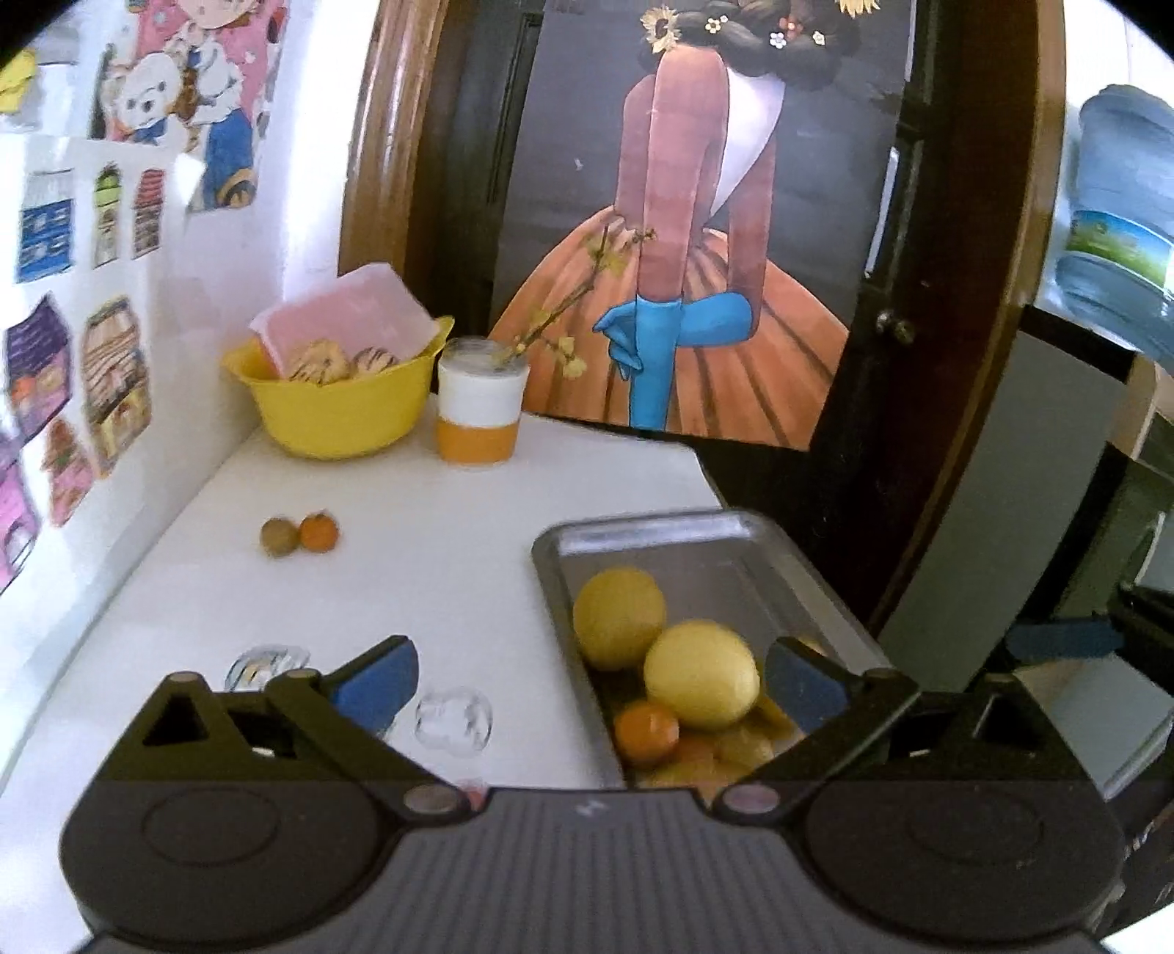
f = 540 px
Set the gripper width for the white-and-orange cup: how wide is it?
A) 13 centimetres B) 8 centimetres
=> B
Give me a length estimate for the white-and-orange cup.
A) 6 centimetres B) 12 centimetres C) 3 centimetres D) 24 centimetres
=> B
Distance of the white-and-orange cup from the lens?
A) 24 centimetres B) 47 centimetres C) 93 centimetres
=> B
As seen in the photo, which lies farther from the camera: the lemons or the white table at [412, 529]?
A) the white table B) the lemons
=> A
